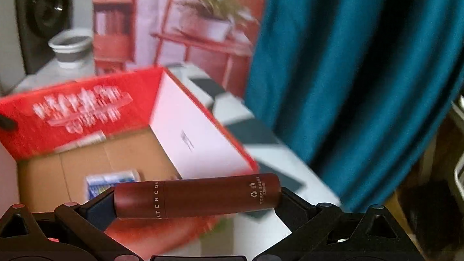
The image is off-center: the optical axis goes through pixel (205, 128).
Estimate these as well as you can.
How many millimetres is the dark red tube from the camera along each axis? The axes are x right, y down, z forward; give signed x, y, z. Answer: 0, 33, 122
